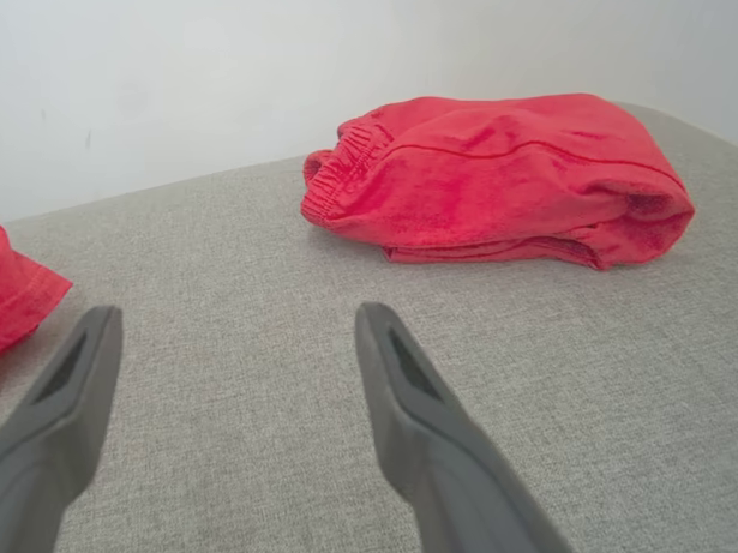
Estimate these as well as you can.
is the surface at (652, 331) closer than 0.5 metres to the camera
Yes.
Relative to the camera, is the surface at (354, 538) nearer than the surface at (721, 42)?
Yes.
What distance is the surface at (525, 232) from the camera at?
Maybe 0.261 metres.
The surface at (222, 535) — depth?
It's about 0.180 metres away.
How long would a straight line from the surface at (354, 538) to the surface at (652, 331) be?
Just about 0.139 metres.
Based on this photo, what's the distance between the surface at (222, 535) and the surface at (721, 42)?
Approximately 0.664 metres.
